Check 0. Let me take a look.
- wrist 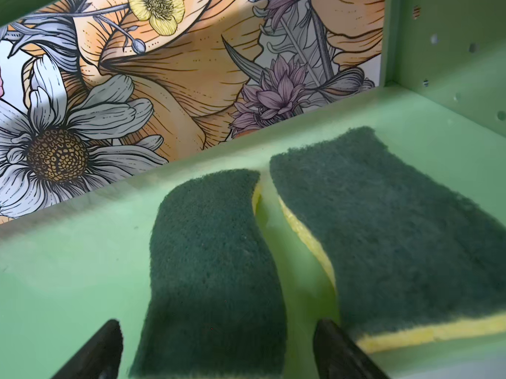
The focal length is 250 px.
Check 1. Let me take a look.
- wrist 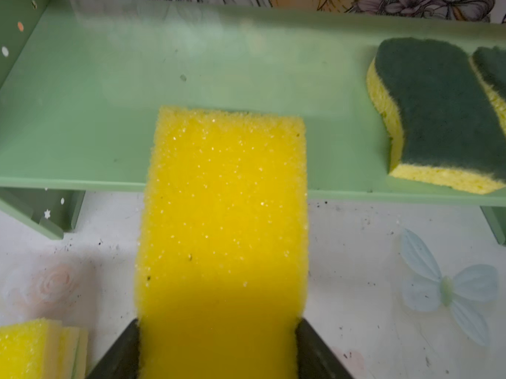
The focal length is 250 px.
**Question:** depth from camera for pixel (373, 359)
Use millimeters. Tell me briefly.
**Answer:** Depth: 248 millimetres.

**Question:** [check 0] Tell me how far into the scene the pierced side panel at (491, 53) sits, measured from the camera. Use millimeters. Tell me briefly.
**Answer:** I'd estimate 165 millimetres.

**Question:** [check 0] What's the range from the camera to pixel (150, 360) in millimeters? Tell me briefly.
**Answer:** The depth is 98 millimetres.

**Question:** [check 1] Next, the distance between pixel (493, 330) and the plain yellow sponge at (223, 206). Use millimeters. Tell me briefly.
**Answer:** They're about 334 millimetres apart.

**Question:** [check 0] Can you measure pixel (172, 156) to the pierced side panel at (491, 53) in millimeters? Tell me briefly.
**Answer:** Straight line: 332 millimetres.

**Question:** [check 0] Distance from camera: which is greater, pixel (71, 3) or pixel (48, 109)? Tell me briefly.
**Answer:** Pixel (48, 109), by depth.

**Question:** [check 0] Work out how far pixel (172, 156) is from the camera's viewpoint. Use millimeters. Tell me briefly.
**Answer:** Maybe 369 millimetres.

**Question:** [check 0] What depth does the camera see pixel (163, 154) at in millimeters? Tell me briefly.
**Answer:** Around 364 millimetres.

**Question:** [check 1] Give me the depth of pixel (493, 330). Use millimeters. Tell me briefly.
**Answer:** That's 284 millimetres.

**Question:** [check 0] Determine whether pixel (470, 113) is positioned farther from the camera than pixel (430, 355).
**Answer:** Yes.

